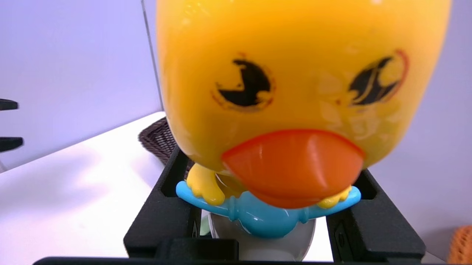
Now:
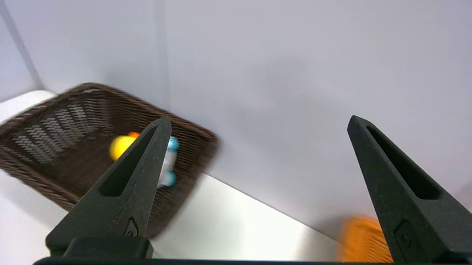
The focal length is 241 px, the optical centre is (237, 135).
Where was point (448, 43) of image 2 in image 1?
out of view
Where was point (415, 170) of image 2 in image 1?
on the gripper
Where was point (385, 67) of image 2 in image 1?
out of view
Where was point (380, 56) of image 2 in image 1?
out of view
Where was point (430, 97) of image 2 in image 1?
out of view
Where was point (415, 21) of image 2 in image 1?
out of view
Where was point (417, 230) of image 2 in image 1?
on the gripper
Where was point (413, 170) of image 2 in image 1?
on the gripper
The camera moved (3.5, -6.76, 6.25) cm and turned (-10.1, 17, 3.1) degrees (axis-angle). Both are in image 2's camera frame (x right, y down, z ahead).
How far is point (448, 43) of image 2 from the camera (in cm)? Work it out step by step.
In image 1: out of view, so can't triangulate
Depth by eye ≈ 19.5 cm
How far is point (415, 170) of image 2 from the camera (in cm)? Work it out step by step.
In image 1: it moves with the camera, so can't triangulate
Depth by eye ≈ 9.0 cm
